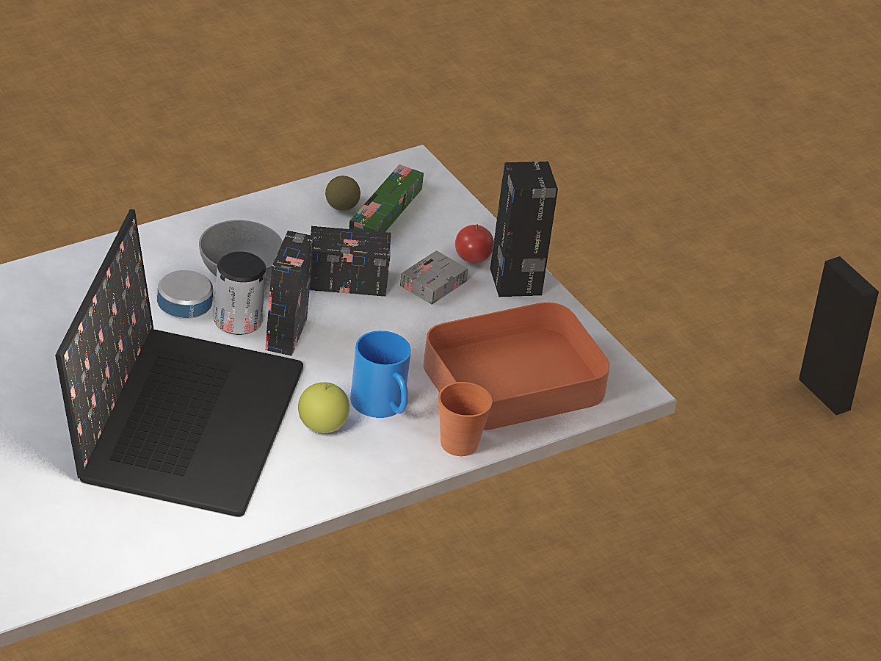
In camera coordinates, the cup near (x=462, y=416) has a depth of 444 centimeters.
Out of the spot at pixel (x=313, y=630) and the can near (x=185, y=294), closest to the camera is the can near (x=185, y=294).
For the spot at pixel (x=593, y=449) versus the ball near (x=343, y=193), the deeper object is the spot at pixel (x=593, y=449).
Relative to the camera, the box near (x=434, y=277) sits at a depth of 479 centimeters.
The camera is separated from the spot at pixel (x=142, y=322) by 459 centimeters.
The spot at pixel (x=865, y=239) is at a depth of 656 centimeters.
